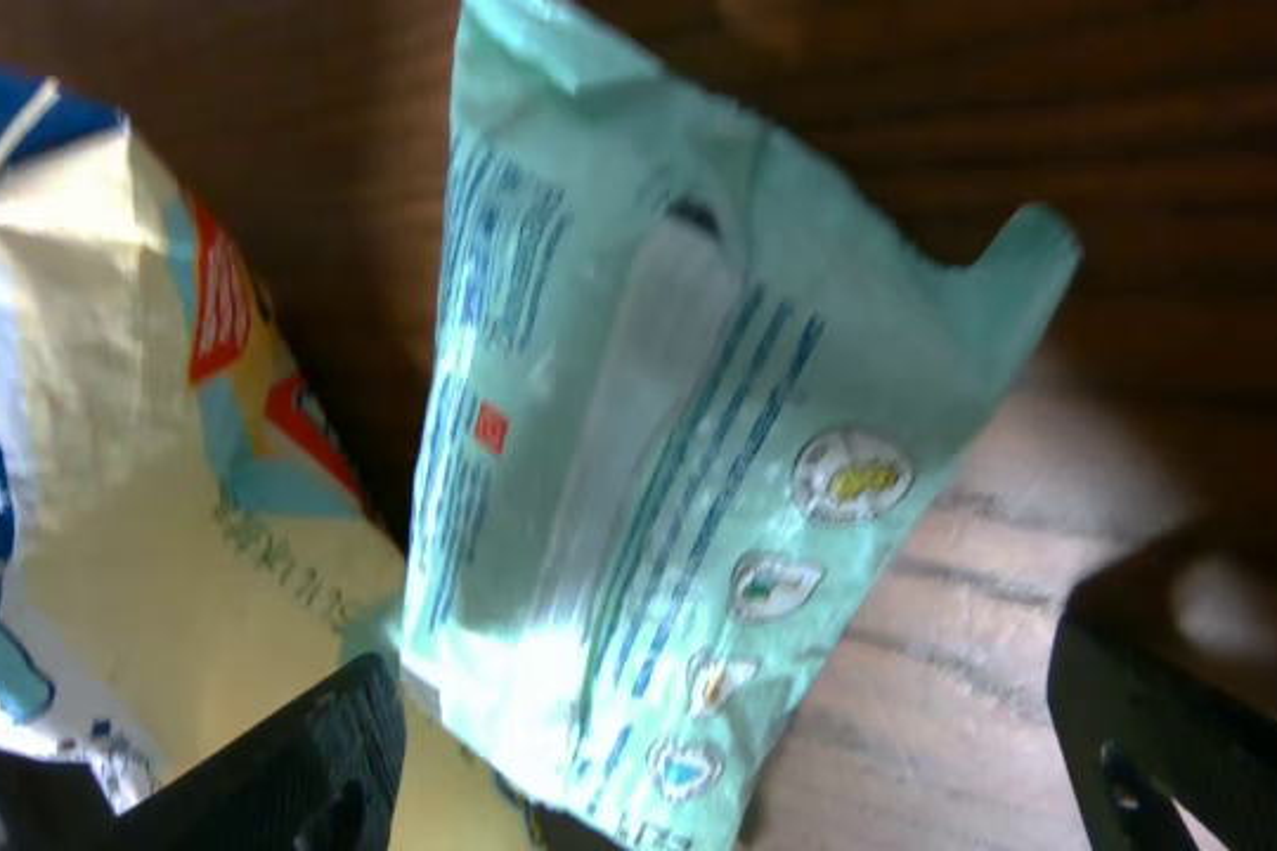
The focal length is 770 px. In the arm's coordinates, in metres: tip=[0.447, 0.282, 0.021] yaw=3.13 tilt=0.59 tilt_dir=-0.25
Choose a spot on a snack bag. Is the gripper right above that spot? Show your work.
Snack bag: pixel (178, 566)
Where the gripper would land: (720, 682)
Gap right in the picture: about -0.094 m
Gap up in the picture: about -0.001 m
Picture right, in the arm's axes = (cos(yaw), sin(yaw)) = (cos(3.13), sin(3.13)) = (-1.000, 0.012)
Picture up, in the arm's axes = (-sin(yaw), cos(yaw)) = (-0.012, -1.000)
Move = gap right * picture right + gap up * picture up = -0.094 * (-1.000, 0.012) + (-0.001) * (-0.012, -1.000) = (0.094, 0.000) m
New position = tip + move = (0.447, 0.282) + (0.094, 0.000) = (0.541, 0.282) m
Distance to move = sqrt(0.094^2 + 0.000^2) = 0.094 m
Lined up (within 0.02 m)? 0.094 >= 0.02, so no
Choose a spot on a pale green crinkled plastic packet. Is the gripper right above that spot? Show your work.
Pale green crinkled plastic packet: pixel (724, 374)
Where the gripper would land: (720, 682)
Gap right in the picture: about 0.005 m
Gap up in the picture: about 0.043 m
Picture right, in the arm's axes = (cos(yaw), sin(yaw)) = (cos(3.13), sin(3.13)) = (-1.000, 0.012)
Picture up, in the arm's axes = (-sin(yaw), cos(yaw)) = (-0.012, -1.000)
Move = gap right * picture right + gap up * picture up = 0.005 * (-1.000, 0.012) + 0.043 * (-0.012, -1.000) = (-0.006, -0.043) m
New position = tip + move = (0.447, 0.282) + (-0.006, -0.043) = (0.441, 0.239) m
Distance to move = sqrt((-0.006)^2 + (-0.043)^2) = 0.043 m
Lined up (within 0.02 m)? 0.043 >= 0.02, so no
